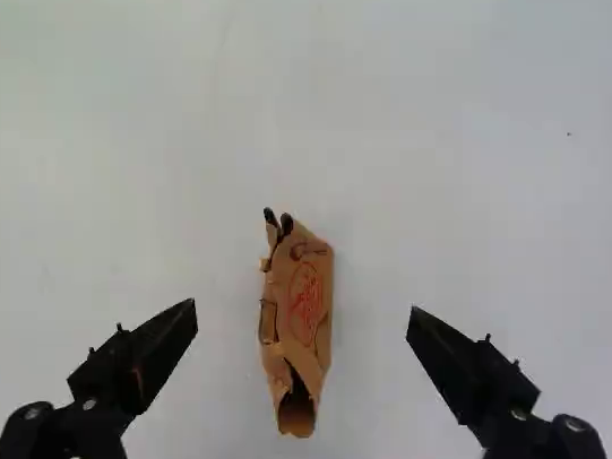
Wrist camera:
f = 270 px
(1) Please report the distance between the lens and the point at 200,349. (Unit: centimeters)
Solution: roughly 70.6 cm
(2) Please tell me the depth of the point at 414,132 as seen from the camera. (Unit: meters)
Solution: roughly 0.891 m
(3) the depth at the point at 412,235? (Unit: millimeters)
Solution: roughly 810 mm
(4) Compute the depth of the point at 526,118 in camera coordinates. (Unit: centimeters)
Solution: roughly 92.1 cm
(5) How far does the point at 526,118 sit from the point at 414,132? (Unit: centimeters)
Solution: roughly 38.7 cm
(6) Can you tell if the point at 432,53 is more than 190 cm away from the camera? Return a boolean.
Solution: false
